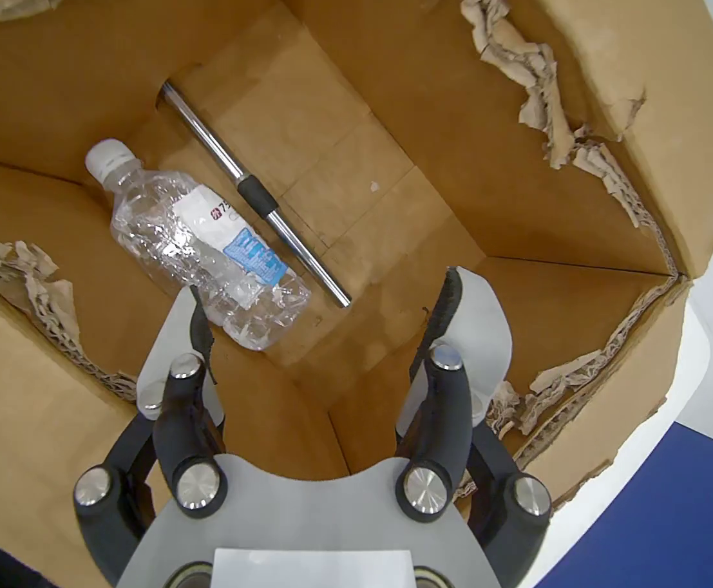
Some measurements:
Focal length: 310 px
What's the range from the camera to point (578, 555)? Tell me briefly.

Depth: 46.0 centimeters.

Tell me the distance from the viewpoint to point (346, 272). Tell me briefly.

29.0 centimeters or so.

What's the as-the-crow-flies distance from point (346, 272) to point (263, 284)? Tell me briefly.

Straight line: 8.5 centimeters.

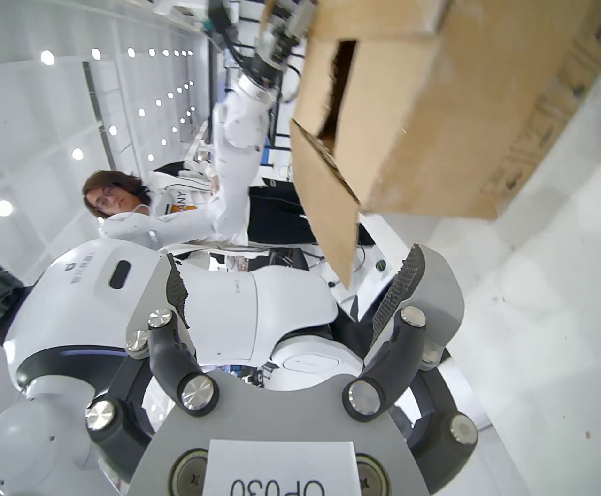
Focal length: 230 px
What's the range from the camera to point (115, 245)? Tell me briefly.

Depth: 44.5 centimeters.

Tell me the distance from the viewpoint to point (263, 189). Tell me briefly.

113.7 centimeters or so.

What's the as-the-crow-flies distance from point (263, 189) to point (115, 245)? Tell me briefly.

Straight line: 77.3 centimeters.

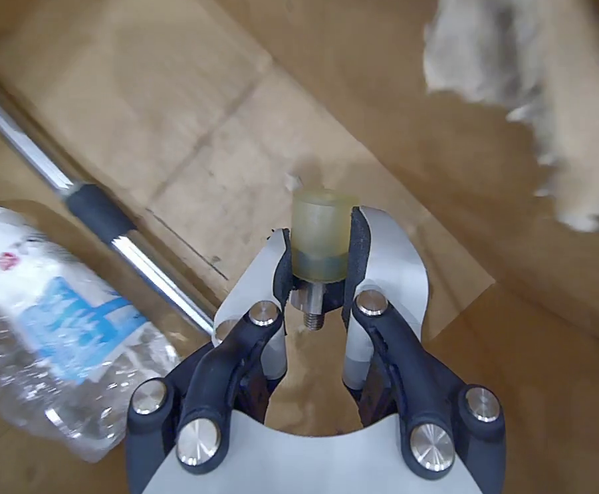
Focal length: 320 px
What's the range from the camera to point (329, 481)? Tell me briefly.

Depth: 7.0 centimeters.

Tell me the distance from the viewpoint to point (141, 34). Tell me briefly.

17.3 centimeters or so.

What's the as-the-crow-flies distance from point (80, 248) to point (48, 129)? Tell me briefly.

Straight line: 7.0 centimeters.

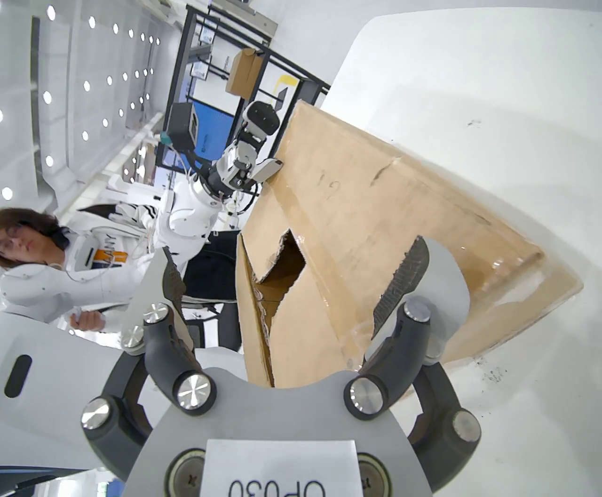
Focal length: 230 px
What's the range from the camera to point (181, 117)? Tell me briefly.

Depth: 29.8 centimeters.

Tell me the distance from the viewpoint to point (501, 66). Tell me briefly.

21.6 centimeters or so.

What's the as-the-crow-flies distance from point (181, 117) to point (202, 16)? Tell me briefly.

Straight line: 103.4 centimeters.

